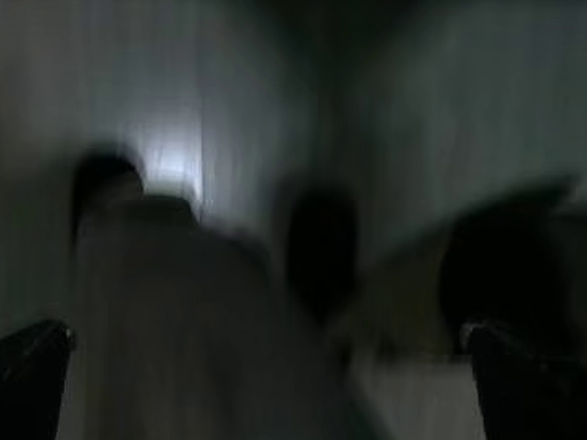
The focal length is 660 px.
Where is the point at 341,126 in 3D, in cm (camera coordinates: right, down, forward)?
(4.2, -8.5, 61.7)

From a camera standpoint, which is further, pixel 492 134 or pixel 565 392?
pixel 492 134

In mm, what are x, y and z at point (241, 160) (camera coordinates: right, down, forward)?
(-48, -54, 599)

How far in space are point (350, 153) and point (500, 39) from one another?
181 mm

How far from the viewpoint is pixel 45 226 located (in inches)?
21.98

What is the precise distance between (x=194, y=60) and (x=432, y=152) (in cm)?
23.7

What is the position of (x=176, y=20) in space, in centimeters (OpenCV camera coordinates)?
(-10.2, -17.3, 57.6)

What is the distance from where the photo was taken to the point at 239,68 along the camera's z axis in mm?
591

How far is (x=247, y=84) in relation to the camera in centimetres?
59.5

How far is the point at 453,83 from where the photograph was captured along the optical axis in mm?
638

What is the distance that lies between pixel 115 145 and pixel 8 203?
10.5 cm

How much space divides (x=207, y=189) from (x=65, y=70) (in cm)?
15.8

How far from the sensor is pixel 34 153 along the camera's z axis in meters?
0.550

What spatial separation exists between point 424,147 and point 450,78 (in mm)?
67

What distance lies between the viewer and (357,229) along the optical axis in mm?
615

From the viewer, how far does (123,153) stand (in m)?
0.568

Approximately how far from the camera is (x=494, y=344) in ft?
0.348

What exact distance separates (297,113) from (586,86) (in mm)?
286

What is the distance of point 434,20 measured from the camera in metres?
0.626

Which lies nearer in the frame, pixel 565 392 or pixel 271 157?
pixel 565 392
